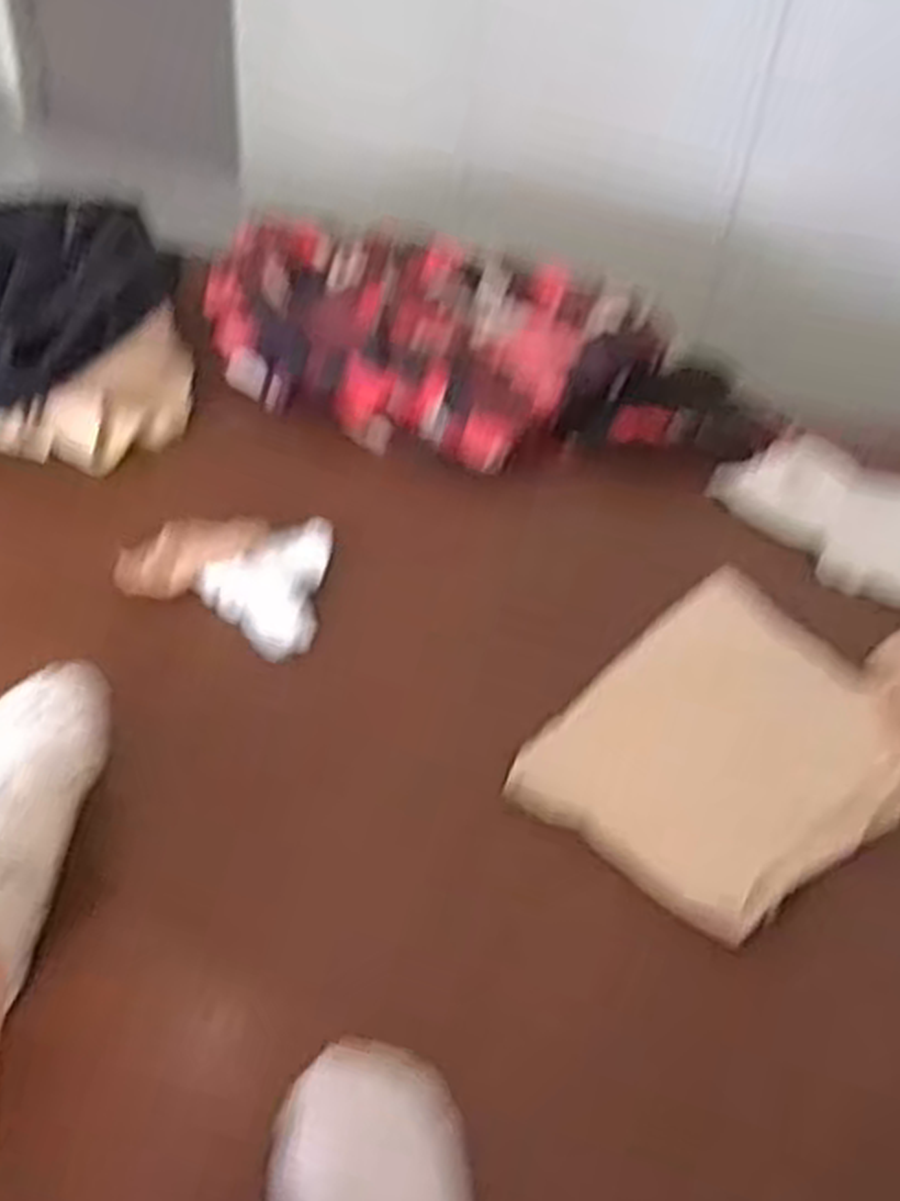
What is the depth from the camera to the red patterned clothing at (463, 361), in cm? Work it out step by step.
Edges: (211, 265), (657, 365)
Physical size across the view ≈ 41.8 cm
Size in pixels = √((657 - 211)² + (365 - 265)²) = 457 px
Focal length ≈ 1170 px
Distance = focal length × physical size / size in pixels = 1170 × 41.8 / 457 = 107.0 cm
